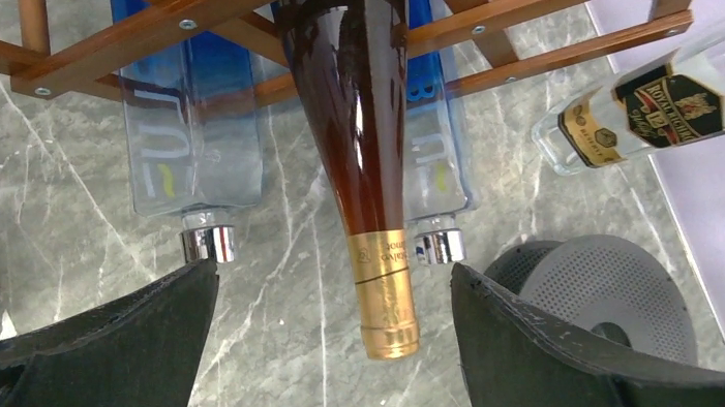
Depth check: is the rack at column 211, row 4 closer to or farther from the camera than the blue bottle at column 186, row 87 is? Answer closer or farther. closer
For the gripper to distance itself from the blue bottle, does it need to move left or right? right
Should the rack at column 211, row 4 go left or right, in this view, to end up in line with the gripper? right
